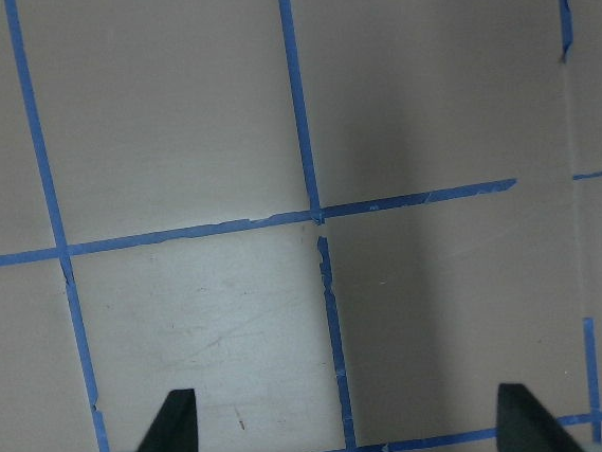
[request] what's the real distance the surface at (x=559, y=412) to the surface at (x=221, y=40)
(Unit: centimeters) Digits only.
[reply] 47.9
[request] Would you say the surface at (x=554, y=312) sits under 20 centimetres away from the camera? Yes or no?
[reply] No.
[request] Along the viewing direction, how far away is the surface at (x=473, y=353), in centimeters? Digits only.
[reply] 47.4
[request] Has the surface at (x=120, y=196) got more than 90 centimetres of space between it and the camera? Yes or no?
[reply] No.
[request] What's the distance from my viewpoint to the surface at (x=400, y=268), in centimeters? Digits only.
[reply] 46.3
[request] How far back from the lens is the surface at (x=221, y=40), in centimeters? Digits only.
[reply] 43.7
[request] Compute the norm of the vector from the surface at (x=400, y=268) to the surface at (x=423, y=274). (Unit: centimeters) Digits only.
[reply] 2.3
